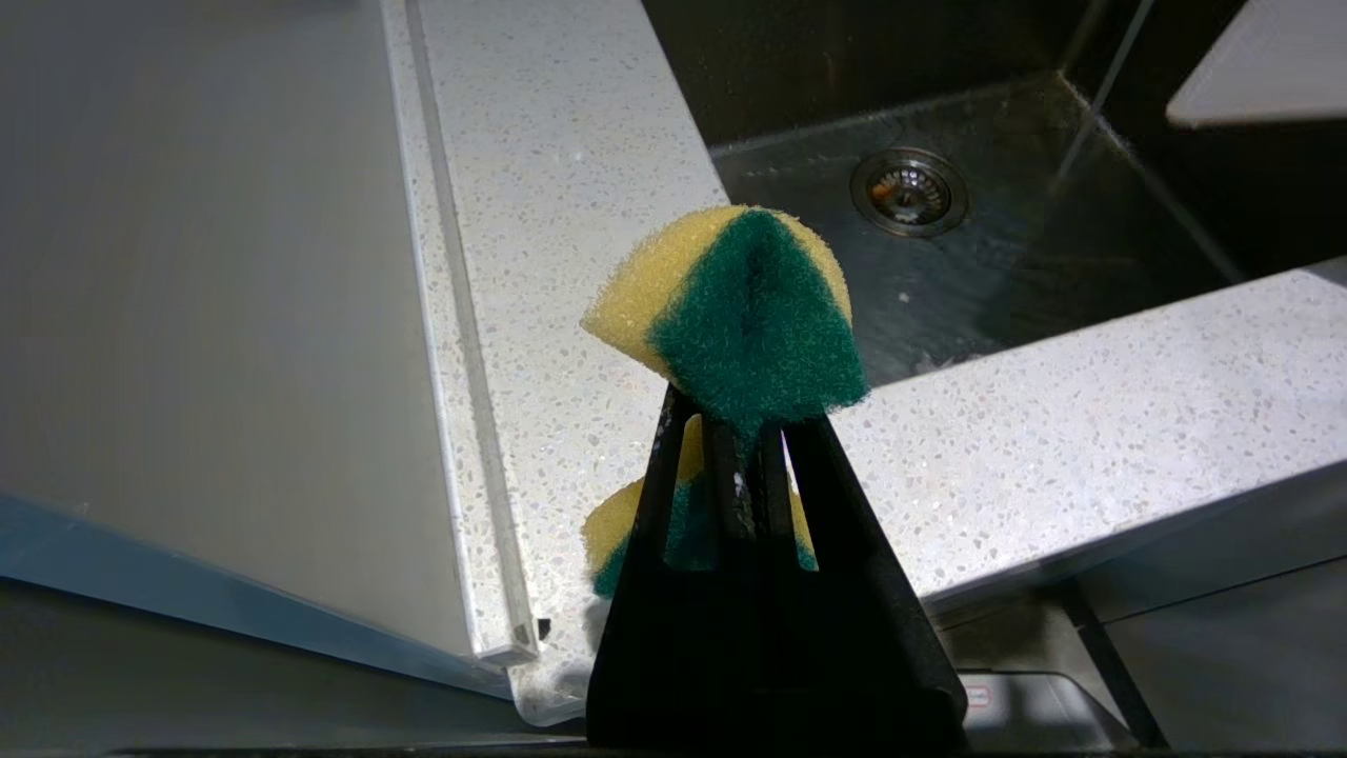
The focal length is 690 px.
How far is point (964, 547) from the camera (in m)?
0.30
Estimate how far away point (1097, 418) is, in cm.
32.4
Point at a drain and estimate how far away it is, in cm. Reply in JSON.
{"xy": [909, 196], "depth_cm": 69.6}
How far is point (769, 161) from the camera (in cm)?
71.4
